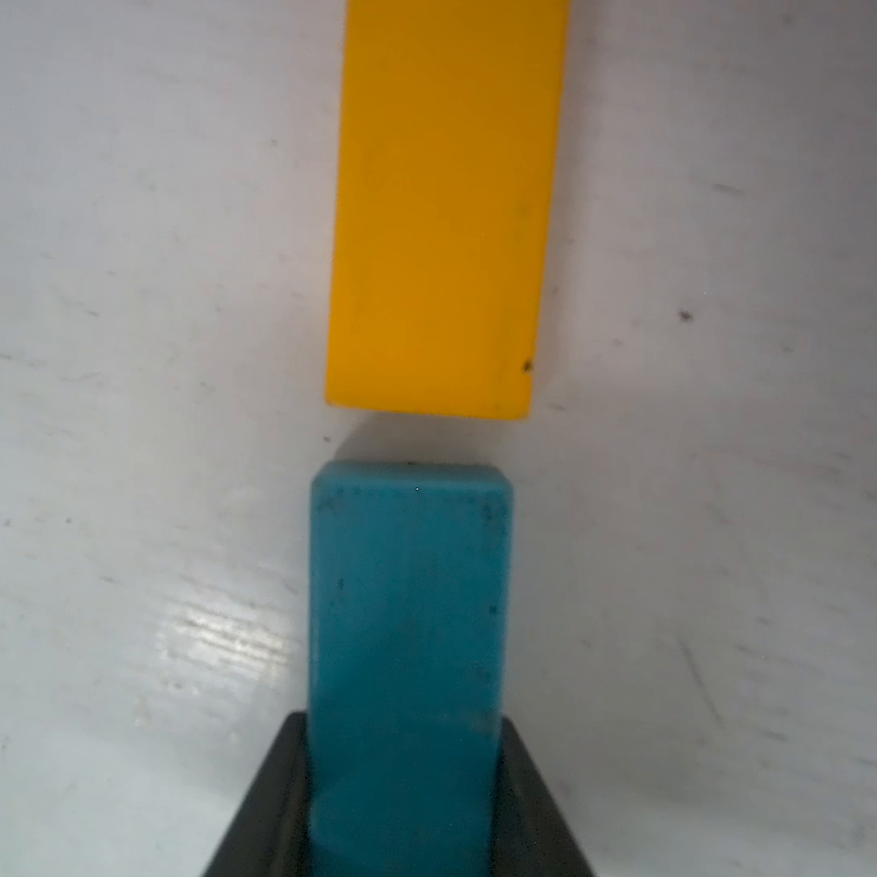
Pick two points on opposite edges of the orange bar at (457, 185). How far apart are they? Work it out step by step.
Actual span ≈ 2.8 cm
Edge pixels: (337, 179), (552, 191)
Span in the image = √((552 - 337)² + (191 - 179)²) = 215 px
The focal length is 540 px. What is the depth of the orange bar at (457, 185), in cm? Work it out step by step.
Depth = focal length · actual span / span in the image = 540 · 2.8 / 215 = 7.0 cm
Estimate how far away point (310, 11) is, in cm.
7.9
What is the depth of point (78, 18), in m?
0.081
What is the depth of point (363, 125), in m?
0.071
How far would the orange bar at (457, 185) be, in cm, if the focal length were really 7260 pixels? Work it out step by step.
Depth = focal length · actual span / span in the image = 7260 · 2.8 / 215 = 94.5 cm
